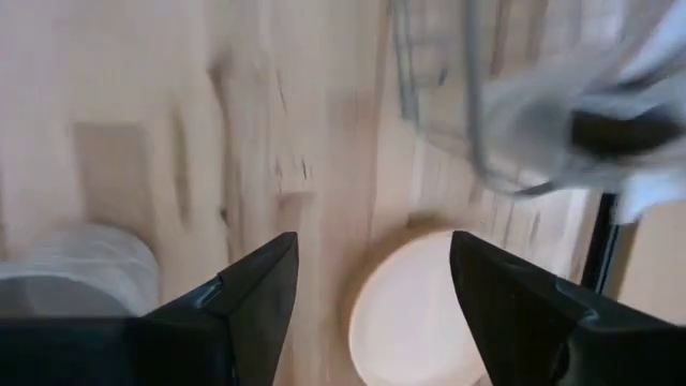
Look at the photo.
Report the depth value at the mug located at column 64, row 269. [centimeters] It's about 17.7 centimeters away.
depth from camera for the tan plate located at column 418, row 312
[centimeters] Maybe 34.8 centimeters.
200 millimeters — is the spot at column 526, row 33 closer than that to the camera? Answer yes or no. No
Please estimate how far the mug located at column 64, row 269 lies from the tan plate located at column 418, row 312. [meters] Straight line: 0.290 meters.
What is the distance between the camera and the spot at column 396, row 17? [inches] Roughly 11.2 inches.
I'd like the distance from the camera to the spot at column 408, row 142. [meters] Close to 0.321 meters.
